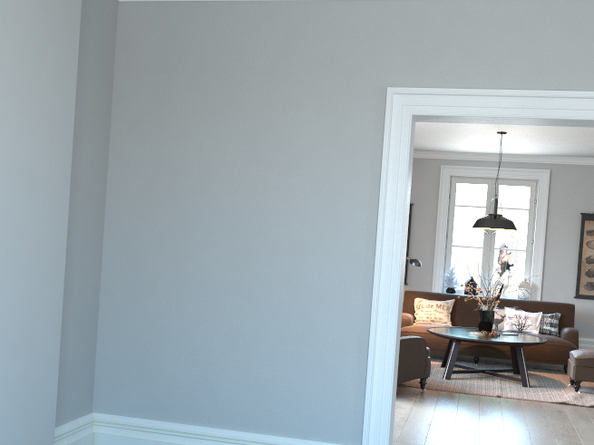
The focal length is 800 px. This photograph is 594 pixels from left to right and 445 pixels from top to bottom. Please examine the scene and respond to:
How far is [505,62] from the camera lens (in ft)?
13.2

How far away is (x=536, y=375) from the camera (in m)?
9.32

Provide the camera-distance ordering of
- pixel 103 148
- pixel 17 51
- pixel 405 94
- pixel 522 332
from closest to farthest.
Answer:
pixel 17 51 < pixel 405 94 < pixel 103 148 < pixel 522 332

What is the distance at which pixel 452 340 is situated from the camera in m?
9.37

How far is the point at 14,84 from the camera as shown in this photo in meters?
3.07

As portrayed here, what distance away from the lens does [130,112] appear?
4.46 meters

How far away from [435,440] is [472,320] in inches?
186

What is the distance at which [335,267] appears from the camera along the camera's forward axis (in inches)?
164

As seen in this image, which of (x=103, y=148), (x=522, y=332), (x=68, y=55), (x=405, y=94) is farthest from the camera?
(x=522, y=332)

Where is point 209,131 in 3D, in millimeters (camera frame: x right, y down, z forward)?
(-475, -489, 4357)

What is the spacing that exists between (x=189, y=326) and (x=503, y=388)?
4.91 meters

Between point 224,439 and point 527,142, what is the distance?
261 inches

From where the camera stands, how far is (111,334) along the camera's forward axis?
444 centimetres

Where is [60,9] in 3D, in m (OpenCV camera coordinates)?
(-0.99, -0.89, 3.37)

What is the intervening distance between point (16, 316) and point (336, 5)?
7.42 ft

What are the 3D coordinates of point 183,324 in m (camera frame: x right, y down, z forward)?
(-0.62, 0.55, 4.35)

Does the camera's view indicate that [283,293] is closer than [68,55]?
No

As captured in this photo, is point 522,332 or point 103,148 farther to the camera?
point 522,332

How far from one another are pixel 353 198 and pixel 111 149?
1.38m

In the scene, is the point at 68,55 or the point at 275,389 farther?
the point at 275,389

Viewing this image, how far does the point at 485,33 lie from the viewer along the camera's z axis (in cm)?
405

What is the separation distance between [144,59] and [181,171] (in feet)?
2.17

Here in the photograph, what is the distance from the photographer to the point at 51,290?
3.41 metres
